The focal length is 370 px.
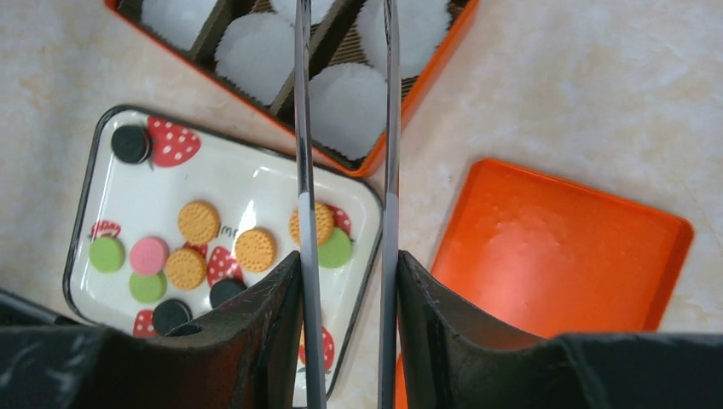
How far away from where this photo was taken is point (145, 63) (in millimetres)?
425

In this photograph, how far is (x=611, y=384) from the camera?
31mm

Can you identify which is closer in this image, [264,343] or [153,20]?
[264,343]

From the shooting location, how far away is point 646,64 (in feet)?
1.085

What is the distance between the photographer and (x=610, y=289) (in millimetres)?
344

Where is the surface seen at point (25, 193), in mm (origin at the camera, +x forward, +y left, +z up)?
(468, 433, 17)

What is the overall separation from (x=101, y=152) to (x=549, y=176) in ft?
1.613

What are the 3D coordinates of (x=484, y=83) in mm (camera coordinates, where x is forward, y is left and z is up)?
(358, -120, 121)

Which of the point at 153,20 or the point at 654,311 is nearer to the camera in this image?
the point at 654,311

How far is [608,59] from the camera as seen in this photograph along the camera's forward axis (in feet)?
1.103

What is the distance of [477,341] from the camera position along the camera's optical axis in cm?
6.5

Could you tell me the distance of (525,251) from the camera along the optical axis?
0.357 meters

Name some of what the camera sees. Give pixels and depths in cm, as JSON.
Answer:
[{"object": "tray", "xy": [239, 183], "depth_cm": 40.8}, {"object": "paper cups", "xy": [345, 106], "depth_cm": 36.9}, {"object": "box", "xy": [425, 76], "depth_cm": 31.7}]

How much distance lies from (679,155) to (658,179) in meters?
0.027

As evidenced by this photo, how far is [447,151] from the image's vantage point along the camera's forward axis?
14.48 inches

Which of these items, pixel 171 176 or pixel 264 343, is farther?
pixel 171 176

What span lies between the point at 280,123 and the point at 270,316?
0.282m

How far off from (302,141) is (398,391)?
326 mm
